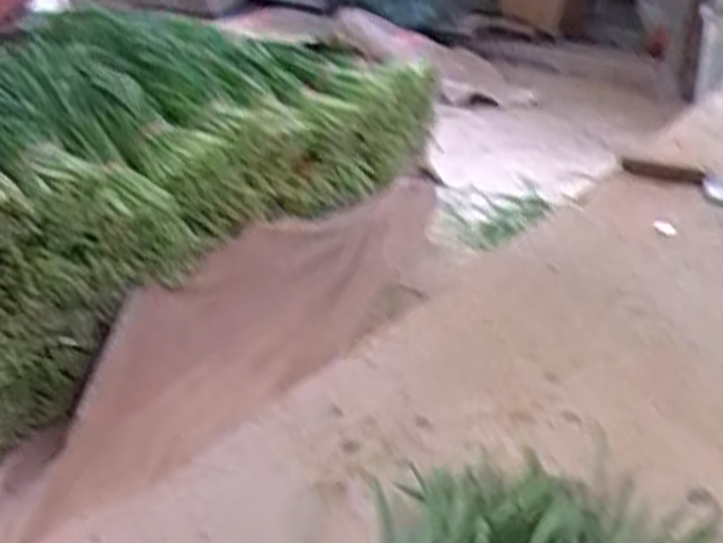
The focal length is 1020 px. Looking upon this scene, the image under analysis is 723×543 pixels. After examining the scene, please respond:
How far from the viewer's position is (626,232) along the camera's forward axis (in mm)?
1161

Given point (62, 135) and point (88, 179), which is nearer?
point (88, 179)

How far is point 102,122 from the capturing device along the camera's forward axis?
1488mm

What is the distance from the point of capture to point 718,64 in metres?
2.60

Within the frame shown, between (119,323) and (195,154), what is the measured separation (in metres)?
0.25

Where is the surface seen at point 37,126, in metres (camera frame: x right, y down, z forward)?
(-0.408, -0.183, 1.321)

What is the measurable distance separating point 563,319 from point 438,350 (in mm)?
142

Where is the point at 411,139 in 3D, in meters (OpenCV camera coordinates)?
(0.084, -0.222, 1.724)

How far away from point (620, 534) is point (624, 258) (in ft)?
1.52

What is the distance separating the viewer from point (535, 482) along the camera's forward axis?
72.0cm

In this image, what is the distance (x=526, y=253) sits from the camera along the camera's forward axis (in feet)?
3.55

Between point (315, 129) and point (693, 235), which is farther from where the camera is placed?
point (315, 129)

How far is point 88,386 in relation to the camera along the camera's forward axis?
1.36 m

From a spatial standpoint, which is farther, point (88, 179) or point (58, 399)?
point (58, 399)

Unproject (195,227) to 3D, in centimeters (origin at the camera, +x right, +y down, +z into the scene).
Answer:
(-22.6, -6.0, 140.9)

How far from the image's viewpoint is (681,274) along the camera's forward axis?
1.06 meters

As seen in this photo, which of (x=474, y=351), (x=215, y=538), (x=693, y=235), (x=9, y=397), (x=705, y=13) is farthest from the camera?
(x=705, y=13)

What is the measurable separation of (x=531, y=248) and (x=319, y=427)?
0.42 meters

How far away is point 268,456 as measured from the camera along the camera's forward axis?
727mm

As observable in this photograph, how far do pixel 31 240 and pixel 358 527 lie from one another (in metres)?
0.69

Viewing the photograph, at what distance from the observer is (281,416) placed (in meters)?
0.75

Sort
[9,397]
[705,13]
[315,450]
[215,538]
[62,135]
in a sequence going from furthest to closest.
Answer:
[705,13], [62,135], [9,397], [315,450], [215,538]

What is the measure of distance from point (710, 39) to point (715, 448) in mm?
2044
